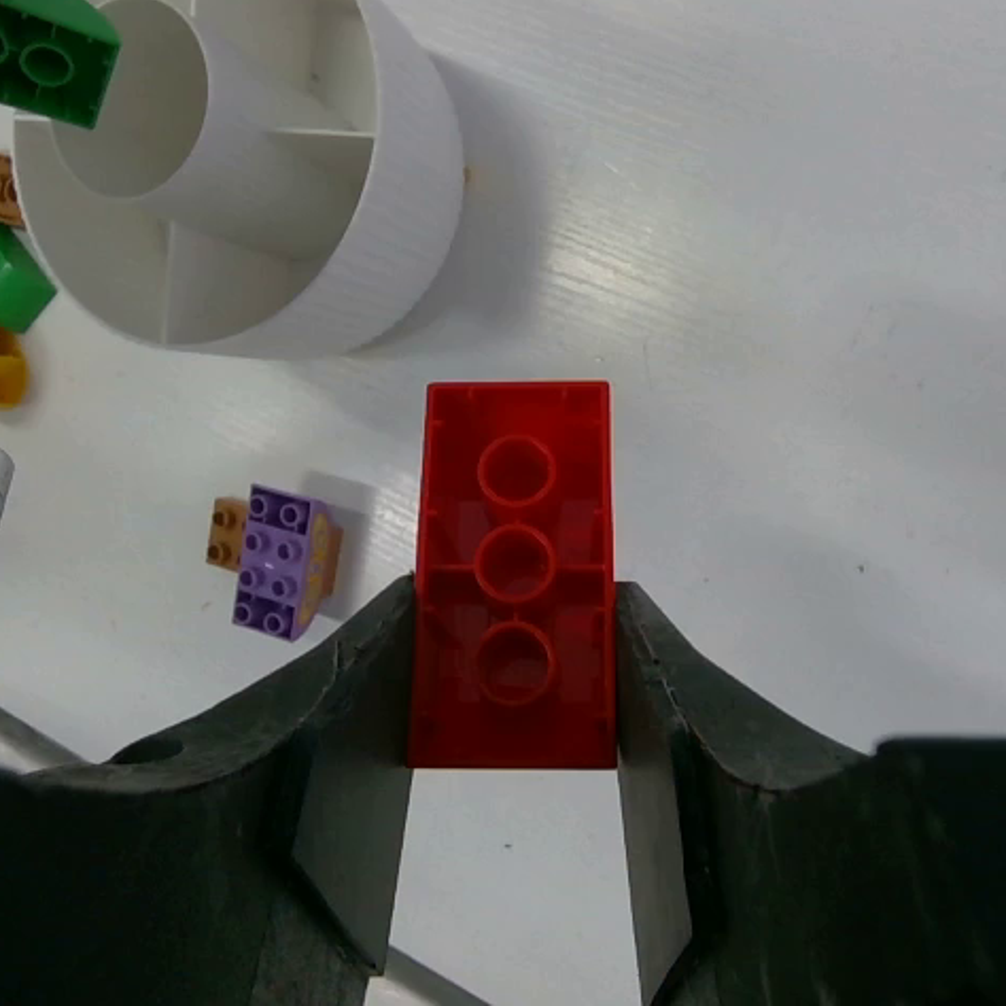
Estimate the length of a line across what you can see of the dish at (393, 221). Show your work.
Actual span ≈ 16.1 cm
Edge pixels: (18, 174), (463, 174)
Apparent span = 463 − 18 = 445 px
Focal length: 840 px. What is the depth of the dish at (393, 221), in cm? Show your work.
Depth = focal length × actual span / apparent span = 840 × 16.1 / 445 = 30.4 cm
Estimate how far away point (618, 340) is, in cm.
33.4
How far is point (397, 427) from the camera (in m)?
0.365
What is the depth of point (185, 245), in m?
0.285
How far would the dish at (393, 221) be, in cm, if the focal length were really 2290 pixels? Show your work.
Depth = focal length × actual span / apparent span = 2290 × 16.1 / 445 = 82.9 cm
